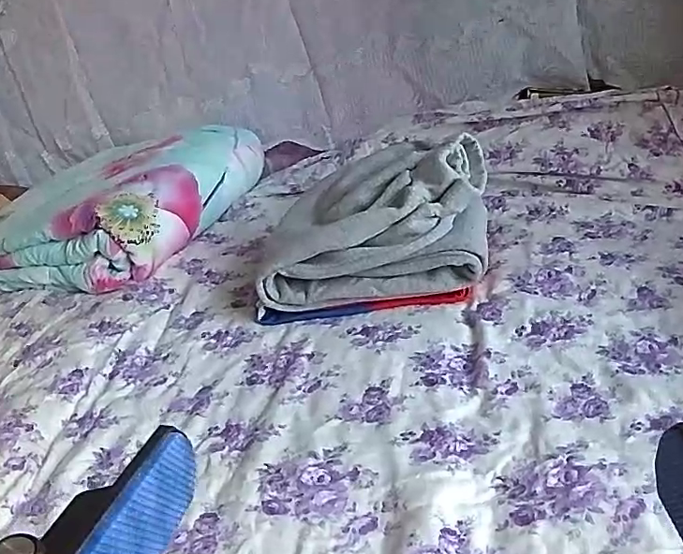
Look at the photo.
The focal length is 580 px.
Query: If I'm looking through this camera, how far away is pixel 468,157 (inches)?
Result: 22.7 in
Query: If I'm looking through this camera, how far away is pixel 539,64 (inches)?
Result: 32.1 in
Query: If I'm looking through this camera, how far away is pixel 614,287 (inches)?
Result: 20.4 in
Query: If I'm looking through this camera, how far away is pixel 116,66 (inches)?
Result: 40.2 in
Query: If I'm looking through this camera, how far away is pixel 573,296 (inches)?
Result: 20.6 in
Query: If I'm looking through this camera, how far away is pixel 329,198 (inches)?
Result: 24.2 in
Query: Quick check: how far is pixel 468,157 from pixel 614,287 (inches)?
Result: 7.8 in
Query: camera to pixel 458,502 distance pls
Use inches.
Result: 12.7 in
